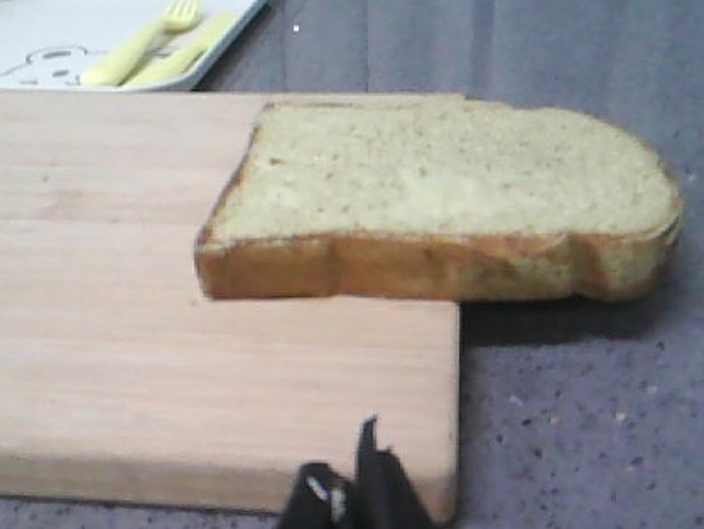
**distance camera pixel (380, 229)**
approx. 239 mm

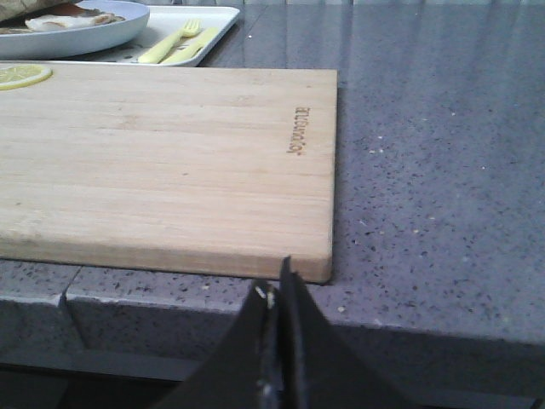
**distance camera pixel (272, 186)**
approx. 223 mm

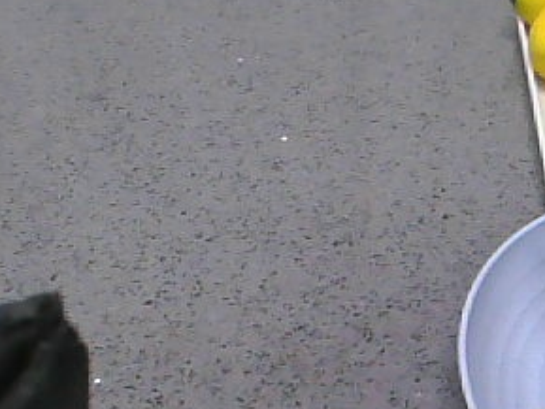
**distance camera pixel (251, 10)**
approx. 661 mm

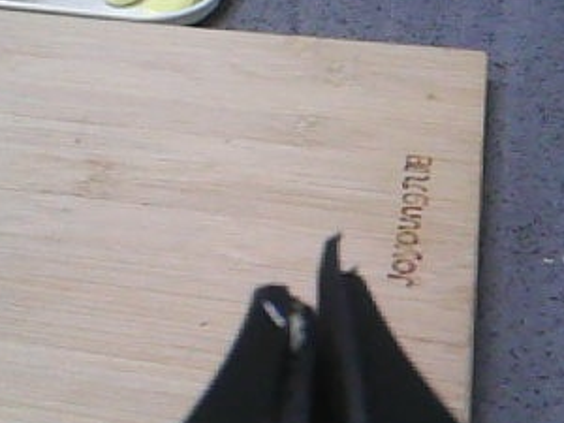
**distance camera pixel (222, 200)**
approx. 339 mm

